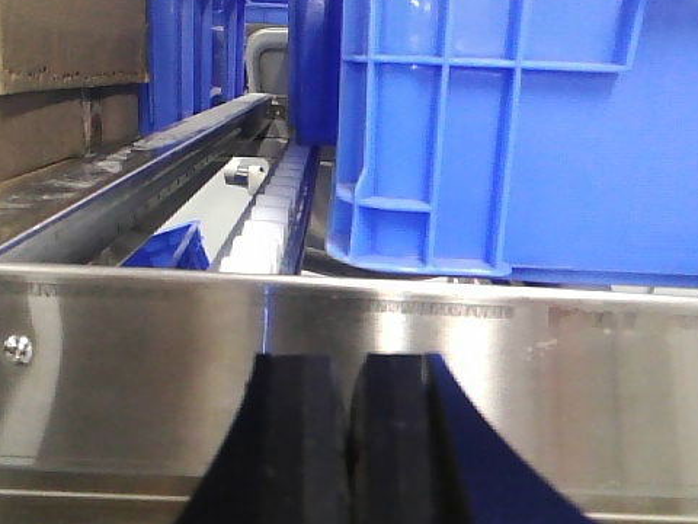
the surface at (162, 271) depth estimate (centimetres): 21.8
front-most of the surface at (439, 149), the surface at (614, 401): surface at (614, 401)
estimated depth of the surface at (621, 447) (centimetres): 23.0
the surface at (658, 259) distance from lens (centimetres): 29.4
the surface at (580, 380) distance from lens (centimetres): 22.9
depth reading for the surface at (224, 497) (centimetres): 8.1
